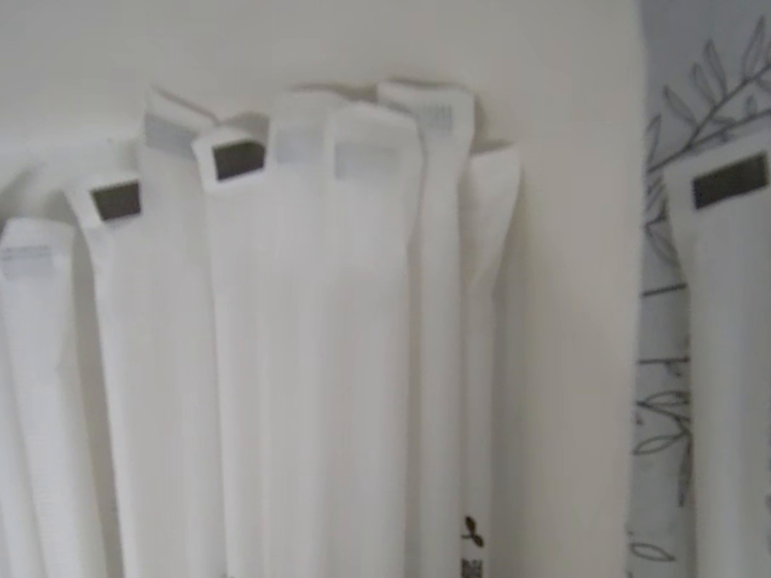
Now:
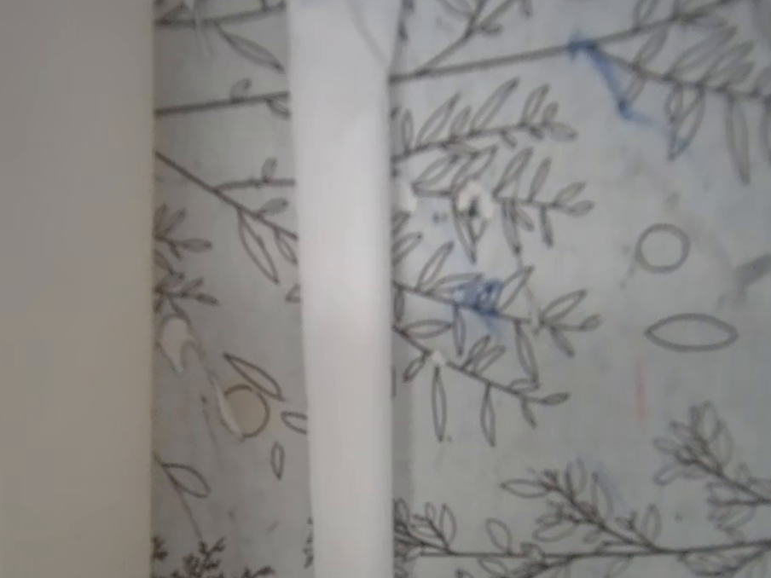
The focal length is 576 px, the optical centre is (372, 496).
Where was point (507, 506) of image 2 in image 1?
out of view
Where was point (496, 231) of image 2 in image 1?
out of view
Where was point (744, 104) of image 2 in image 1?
out of view
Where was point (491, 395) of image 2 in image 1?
out of view
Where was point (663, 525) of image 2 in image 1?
out of view
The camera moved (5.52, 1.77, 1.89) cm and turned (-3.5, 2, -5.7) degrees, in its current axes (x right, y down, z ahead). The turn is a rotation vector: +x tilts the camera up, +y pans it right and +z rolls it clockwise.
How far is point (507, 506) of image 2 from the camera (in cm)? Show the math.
Match in image 1: out of view, so can't triangulate
Depth by eye ~ 8.4 cm
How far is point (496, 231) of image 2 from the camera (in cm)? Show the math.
Match in image 1: out of view, so can't triangulate
Depth by eye ~ 7.8 cm
